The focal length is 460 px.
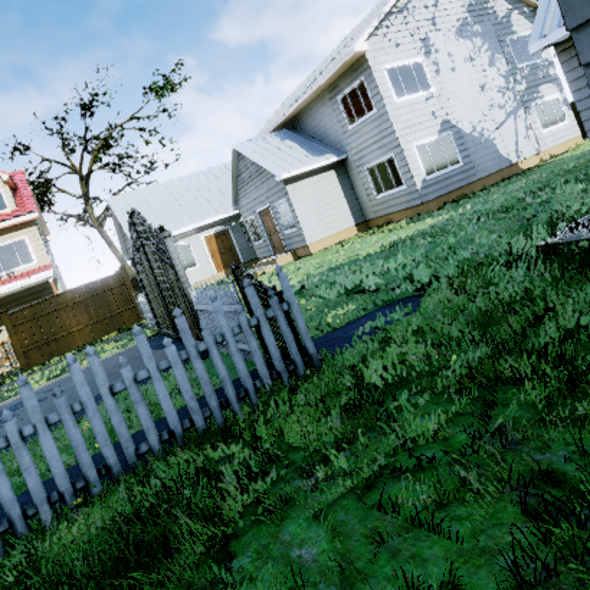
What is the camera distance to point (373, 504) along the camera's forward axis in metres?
2.48

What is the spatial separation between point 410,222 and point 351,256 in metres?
4.18

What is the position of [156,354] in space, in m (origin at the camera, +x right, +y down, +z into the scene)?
(-3.26, 1.32, 11.25)

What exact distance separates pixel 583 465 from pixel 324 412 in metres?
2.02

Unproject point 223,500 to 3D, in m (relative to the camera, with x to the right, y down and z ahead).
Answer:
(-0.43, 1.22, 3.03)

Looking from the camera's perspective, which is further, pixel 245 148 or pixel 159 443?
pixel 245 148

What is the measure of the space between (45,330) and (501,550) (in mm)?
19288

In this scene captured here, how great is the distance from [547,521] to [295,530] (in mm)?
1213

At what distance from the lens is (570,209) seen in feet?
22.2

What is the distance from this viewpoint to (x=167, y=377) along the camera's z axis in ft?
25.6

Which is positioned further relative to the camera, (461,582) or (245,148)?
(245,148)

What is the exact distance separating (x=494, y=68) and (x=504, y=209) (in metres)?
11.3

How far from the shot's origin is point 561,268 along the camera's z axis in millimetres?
4666

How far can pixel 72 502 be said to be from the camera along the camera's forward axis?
4057 millimetres

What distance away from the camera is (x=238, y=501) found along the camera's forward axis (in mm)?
2966

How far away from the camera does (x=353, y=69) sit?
1606cm

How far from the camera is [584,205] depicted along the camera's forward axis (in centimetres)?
623

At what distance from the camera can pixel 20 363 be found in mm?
17833

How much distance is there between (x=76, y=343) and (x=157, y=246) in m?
10.8

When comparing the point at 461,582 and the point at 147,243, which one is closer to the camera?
the point at 461,582

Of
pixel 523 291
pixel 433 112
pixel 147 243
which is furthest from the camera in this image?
pixel 433 112

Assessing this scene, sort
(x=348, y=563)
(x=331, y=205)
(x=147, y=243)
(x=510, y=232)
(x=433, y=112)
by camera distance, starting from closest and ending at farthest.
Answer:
1. (x=348, y=563)
2. (x=510, y=232)
3. (x=147, y=243)
4. (x=433, y=112)
5. (x=331, y=205)

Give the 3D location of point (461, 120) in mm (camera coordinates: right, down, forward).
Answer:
(6456, -6804, 16914)
